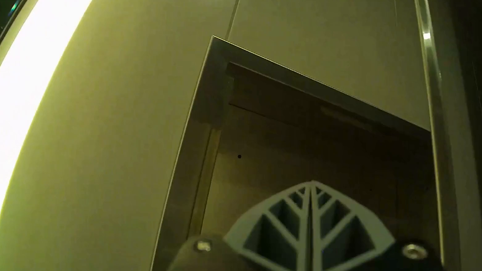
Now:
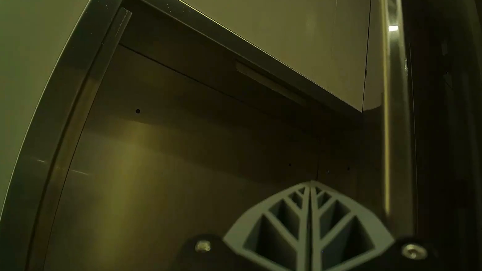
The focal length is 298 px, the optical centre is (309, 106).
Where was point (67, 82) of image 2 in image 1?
[194, 144]
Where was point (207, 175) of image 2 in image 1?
hidden
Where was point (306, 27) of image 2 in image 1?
[373, 60]
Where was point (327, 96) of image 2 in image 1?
[401, 122]
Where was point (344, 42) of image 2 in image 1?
[408, 66]
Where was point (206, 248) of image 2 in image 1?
on the gripper
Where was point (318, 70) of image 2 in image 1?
[389, 98]
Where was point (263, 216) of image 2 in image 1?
on the gripper
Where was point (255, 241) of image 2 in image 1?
on the gripper
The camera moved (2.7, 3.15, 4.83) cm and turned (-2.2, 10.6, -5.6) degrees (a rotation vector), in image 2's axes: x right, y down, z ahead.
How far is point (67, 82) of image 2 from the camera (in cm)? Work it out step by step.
Match in image 1: (194, 144)
Lens distortion: too large to triangulate
Depth: about 21.3 cm
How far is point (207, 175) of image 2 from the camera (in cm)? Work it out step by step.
Match in image 1: hidden, so can't triangulate
Depth: about 38.1 cm
